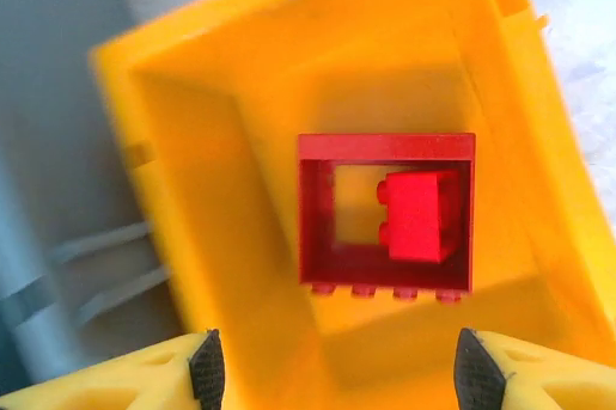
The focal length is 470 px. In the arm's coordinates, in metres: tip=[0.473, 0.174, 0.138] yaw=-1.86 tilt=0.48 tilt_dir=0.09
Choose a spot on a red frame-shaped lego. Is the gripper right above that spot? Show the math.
Red frame-shaped lego: pixel (323, 226)
Going straight down, the gripper lands at: (382, 266)
Gap right in the image: about -0.025 m
Gap up in the image: about 0.014 m
Image right, in the arm's axes = (cos(yaw), sin(yaw)) = (cos(-1.86), sin(-1.86)) = (-0.285, -0.958)
Image up, in the arm's axes = (-sin(yaw), cos(yaw)) = (0.958, -0.285)
Move = gap right * image right + gap up * image up = -0.025 * (-0.285, -0.958) + 0.014 * (0.958, -0.285) = (0.021, 0.020) m
Target = tip + move = (0.473, 0.174) + (0.021, 0.020) = (0.494, 0.194) m
Distance to move = sqrt(0.021^2 + 0.020^2) = 0.029 m
Lined up (within 0.02 m)? 0.029 >= 0.02, so no
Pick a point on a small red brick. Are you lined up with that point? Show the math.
Small red brick: pixel (414, 216)
Going straight down, the gripper lands at: (382, 266)
Gap right in the image: about 0.014 m
Gap up in the image: about 0.021 m
Image right, in the arm's axes = (cos(yaw), sin(yaw)) = (cos(-1.86), sin(-1.86)) = (-0.285, -0.958)
Image up, in the arm's axes = (-sin(yaw), cos(yaw)) = (0.958, -0.285)
Move = gap right * image right + gap up * image up = 0.014 * (-0.285, -0.958) + 0.021 * (0.958, -0.285) = (0.016, -0.019) m
Target = tip + move = (0.473, 0.174) + (0.016, -0.019) = (0.489, 0.155) m
Distance to move = sqrt(0.016^2 + (-0.019)^2) = 0.025 m
Lined up (within 0.02 m)? 0.025 >= 0.02, so no
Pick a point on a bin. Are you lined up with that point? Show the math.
Bin: pixel (227, 190)
Going straight down, the gripper lands at: (382, 266)
Gap right in the image: about -0.054 m
Gap up in the image: about 0.031 m
Image right, in the arm's axes = (cos(yaw), sin(yaw)) = (cos(-1.86), sin(-1.86)) = (-0.285, -0.958)
Image up, in the arm's axes = (-sin(yaw), cos(yaw)) = (0.958, -0.285)
Move = gap right * image right + gap up * image up = -0.054 * (-0.285, -0.958) + 0.031 * (0.958, -0.285) = (0.045, 0.043) m
Target = tip + move = (0.473, 0.174) + (0.045, 0.043) = (0.518, 0.217) m
Distance to move = sqrt(0.045^2 + 0.043^2) = 0.062 m
Lined up (within 0.02 m)? 0.062 >= 0.02, so no
